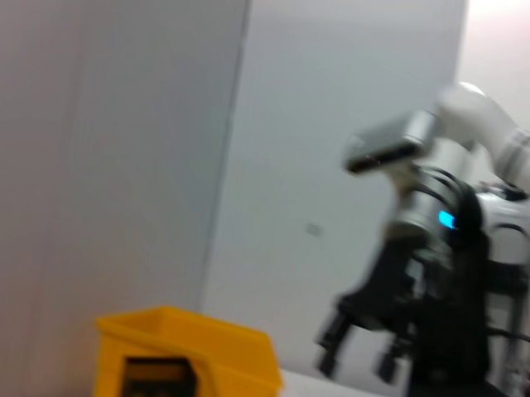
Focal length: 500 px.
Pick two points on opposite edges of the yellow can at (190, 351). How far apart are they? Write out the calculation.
Physical size ≈ 22.6 cm
Opposite edges: (98, 351), (273, 351)
Apparent size = 273 − 98 = 175 px
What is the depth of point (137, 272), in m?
0.780
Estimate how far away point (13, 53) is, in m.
0.527
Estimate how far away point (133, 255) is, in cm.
76.5
